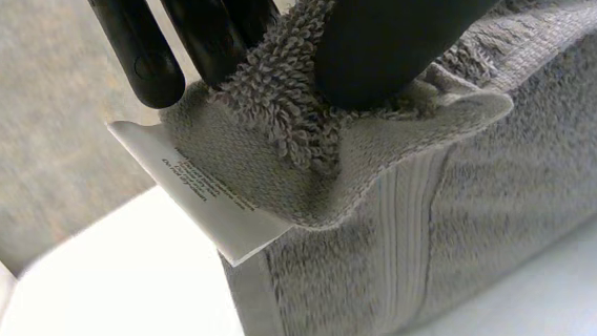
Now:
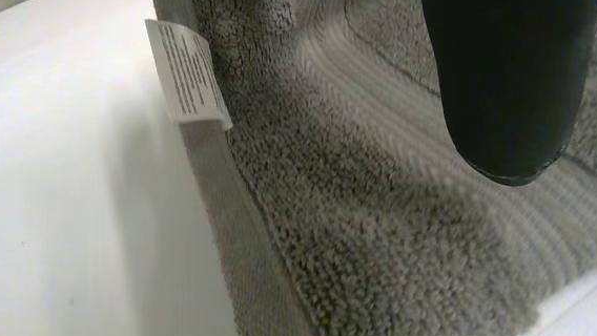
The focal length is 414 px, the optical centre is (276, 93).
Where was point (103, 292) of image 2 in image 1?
out of view
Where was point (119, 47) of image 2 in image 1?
[193, 246]
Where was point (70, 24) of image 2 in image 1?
[159, 227]
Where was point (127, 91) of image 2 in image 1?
[201, 281]
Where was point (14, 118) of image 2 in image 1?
[133, 303]
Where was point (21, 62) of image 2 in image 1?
[130, 259]
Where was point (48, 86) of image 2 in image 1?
[152, 278]
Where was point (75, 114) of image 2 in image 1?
[171, 299]
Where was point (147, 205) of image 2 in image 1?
out of view
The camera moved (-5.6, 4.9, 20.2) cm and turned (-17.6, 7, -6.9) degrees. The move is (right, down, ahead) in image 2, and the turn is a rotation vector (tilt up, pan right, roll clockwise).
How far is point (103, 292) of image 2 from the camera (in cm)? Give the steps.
In image 1: out of view, so can't triangulate
Estimated depth ≈ 15.9 cm
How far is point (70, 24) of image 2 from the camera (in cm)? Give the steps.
In image 1: (159, 227)
Lens distortion: small
Corrected for the turn = (159, 227) rotated by (17.6, -7, 6.9) degrees = (101, 81)
Parallax in y = 81 − 24 = 57 px
Pixels from centre = 81 − 93 = -12 px
Depth = (focal length × move down − pixels from centre × move ahead) / parallax = (414 × 4.9 − (-12) × 20.2) / 57 = (2028.6 − (-242.4)) / 57 = 2271 / 57 = 39.8 cm
